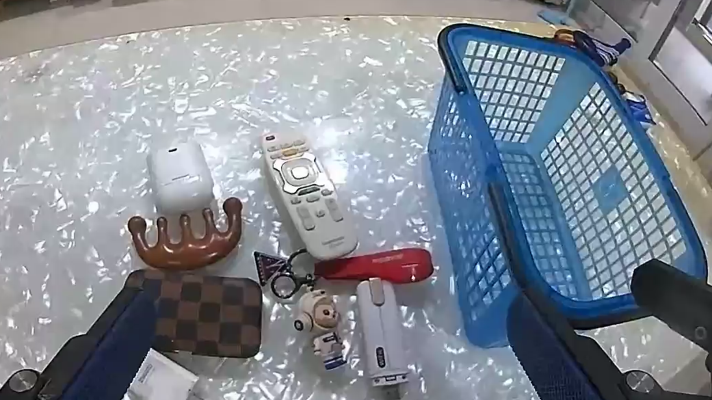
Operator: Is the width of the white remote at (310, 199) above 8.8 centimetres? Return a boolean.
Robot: false
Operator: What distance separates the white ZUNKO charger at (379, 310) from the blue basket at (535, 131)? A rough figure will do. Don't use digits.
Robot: twenty-six centimetres
